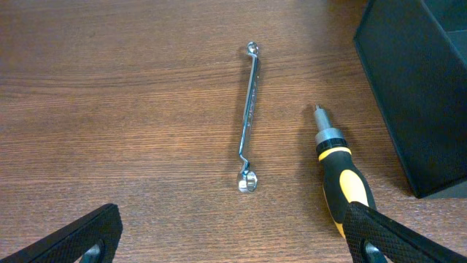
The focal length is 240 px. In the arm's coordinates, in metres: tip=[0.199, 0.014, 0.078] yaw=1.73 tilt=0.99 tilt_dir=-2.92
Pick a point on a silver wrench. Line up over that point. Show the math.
Silver wrench: at (246, 179)
Where the gripper would land: (243, 241)
Offset right in the image ≈ 0.003 m
Offset up in the image ≈ 0.046 m
Image right, in the arm's axes = (cos(yaw), sin(yaw)) = (cos(1.73), sin(1.73)) = (-0.159, 0.987)
Image up, in the arm's axes = (-sin(yaw), cos(yaw)) = (-0.987, -0.159)
Move = offset right · image right + offset up · image up = 0.003 · (-0.159, 0.987) + 0.046 · (-0.987, -0.159) = (-0.046, -0.004) m
Target = tip + move = (0.199, 0.014) + (-0.046, -0.004) = (0.153, 0.010) m
Length of the move = √((-0.046)² + (-0.004)²) = 0.046 m
Lined up before moving (within 0.02 m)? 0.046 ≥ 0.02, so no
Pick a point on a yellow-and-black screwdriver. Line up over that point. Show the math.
Yellow-and-black screwdriver: at (346, 187)
Where the gripper would land: (243, 241)
Offset right in the image ≈ 0.071 m
Offset up in the image ≈ 0.030 m
Image right, in the arm's axes = (cos(yaw), sin(yaw)) = (cos(1.73), sin(1.73)) = (-0.159, 0.987)
Image up, in the arm's axes = (-sin(yaw), cos(yaw)) = (-0.987, -0.159)
Move = offset right · image right + offset up · image up = 0.071 · (-0.159, 0.987) + 0.030 · (-0.987, -0.159) = (-0.041, 0.065) m
Target = tip + move = (0.199, 0.014) + (-0.041, 0.065) = (0.158, 0.079) m
Length of the move = √((-0.041)² + 0.065²) = 0.077 m
Lined up before moving (within 0.02 m)? 0.077 ≥ 0.02, so no
